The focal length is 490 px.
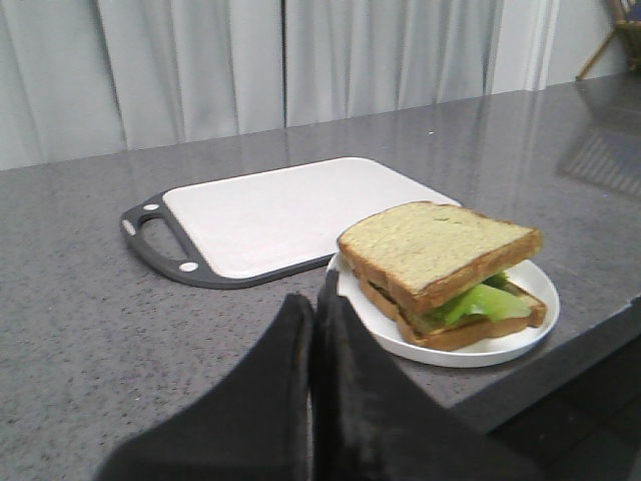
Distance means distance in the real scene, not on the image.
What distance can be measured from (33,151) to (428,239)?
60.1cm

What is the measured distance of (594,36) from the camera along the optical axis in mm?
1300

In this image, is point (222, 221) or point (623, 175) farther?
point (623, 175)

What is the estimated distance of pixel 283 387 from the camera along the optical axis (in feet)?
0.251

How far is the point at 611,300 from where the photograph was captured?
42.0 centimetres

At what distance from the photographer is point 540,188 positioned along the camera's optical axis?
640mm

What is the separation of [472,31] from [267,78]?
48.4 centimetres

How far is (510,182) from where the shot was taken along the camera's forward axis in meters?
0.658

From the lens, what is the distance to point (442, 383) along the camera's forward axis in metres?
0.332

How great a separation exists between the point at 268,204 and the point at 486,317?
297 mm

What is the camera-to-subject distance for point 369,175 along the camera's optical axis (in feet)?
2.171

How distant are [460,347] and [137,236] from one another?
0.313m

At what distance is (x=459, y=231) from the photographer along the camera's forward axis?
0.382 m

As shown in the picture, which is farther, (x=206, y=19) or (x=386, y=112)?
(x=386, y=112)

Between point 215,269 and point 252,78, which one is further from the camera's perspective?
point 252,78

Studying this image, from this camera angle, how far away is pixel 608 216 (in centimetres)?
56.7

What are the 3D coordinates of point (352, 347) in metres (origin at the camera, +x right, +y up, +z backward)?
(0.006, -0.024, -0.093)

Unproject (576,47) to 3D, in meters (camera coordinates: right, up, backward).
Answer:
(0.655, 0.438, -1.273)

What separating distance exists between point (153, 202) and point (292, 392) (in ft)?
1.767

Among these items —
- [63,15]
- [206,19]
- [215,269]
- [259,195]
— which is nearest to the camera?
[215,269]

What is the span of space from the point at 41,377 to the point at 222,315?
13.0 cm

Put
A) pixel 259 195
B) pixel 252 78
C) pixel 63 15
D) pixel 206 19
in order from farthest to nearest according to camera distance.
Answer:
pixel 252 78
pixel 206 19
pixel 63 15
pixel 259 195

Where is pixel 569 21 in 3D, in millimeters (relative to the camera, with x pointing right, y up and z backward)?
(609, 483, -1217)
